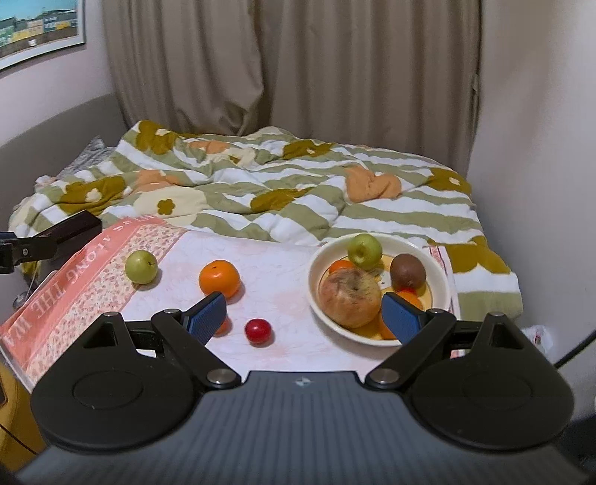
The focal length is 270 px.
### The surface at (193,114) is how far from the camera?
140.7 cm

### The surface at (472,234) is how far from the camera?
71.9 cm

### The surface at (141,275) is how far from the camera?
36.7 cm

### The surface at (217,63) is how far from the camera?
120.8 cm

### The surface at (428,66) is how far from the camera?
111.4 cm

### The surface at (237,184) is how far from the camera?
98.2 cm

